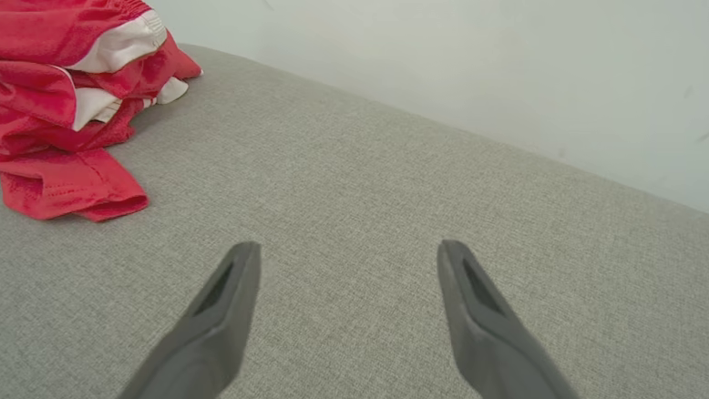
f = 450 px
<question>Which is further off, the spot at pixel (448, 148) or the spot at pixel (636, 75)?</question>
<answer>The spot at pixel (636, 75).</answer>
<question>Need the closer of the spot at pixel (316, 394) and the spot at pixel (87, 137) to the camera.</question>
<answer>The spot at pixel (316, 394).</answer>
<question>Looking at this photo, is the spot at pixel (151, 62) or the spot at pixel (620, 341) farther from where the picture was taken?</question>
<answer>The spot at pixel (151, 62).</answer>
